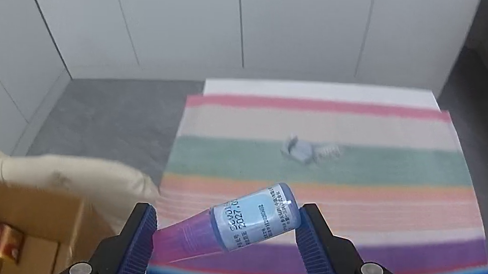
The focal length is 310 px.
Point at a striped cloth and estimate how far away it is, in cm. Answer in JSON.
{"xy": [397, 191], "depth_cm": 46.6}
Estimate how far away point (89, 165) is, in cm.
46.4
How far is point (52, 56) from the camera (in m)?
1.27
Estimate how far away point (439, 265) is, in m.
0.37
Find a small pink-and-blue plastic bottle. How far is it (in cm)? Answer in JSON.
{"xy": [246, 220], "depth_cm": 10.1}
